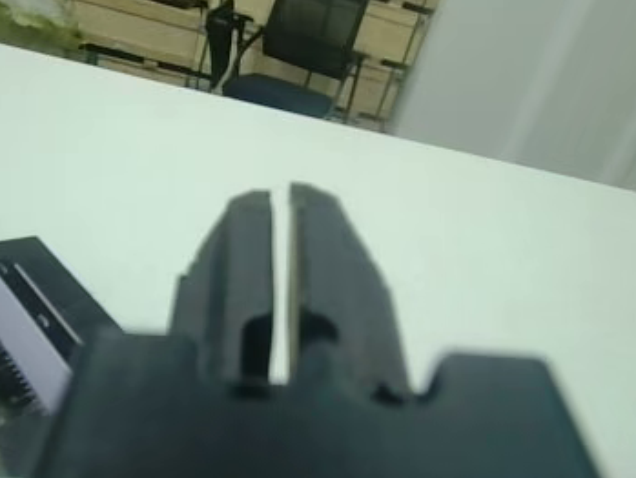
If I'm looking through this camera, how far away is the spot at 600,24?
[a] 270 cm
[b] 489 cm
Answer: [a] 270 cm
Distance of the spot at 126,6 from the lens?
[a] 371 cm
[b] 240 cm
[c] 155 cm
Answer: [b] 240 cm
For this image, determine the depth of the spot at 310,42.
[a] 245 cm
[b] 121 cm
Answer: [a] 245 cm
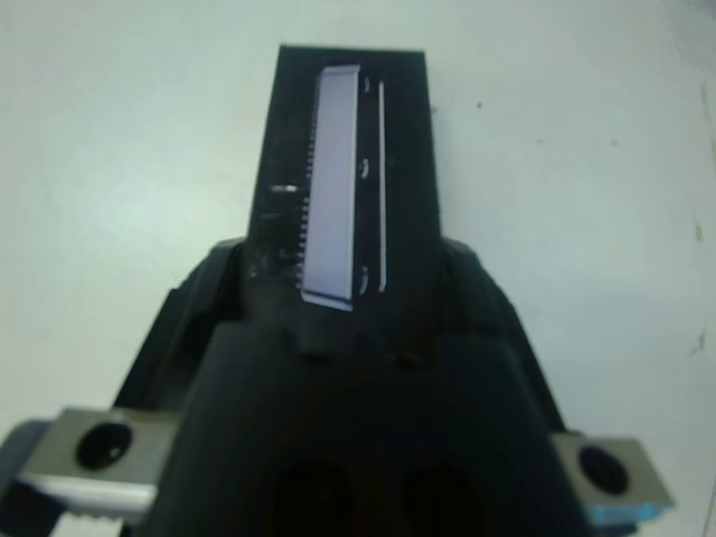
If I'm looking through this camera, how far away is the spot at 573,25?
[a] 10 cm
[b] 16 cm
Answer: [b] 16 cm
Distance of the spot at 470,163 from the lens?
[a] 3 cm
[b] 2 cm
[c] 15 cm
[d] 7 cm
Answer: [c] 15 cm
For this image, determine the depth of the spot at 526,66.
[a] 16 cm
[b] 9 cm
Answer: [a] 16 cm
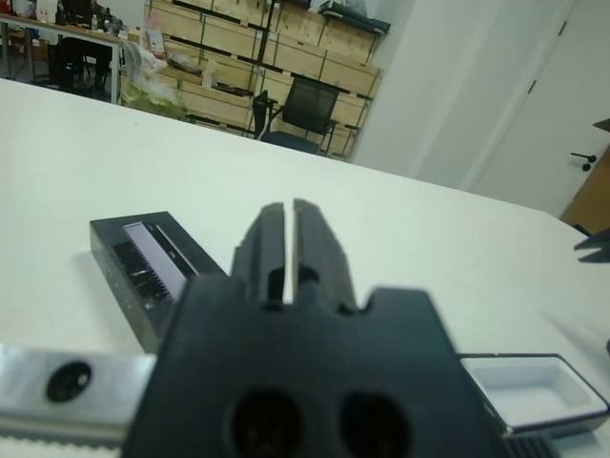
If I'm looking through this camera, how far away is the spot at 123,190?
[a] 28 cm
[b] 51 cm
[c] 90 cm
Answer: [a] 28 cm
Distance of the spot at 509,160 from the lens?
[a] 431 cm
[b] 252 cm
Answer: [b] 252 cm
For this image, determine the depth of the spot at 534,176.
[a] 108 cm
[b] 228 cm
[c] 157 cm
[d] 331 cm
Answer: [b] 228 cm
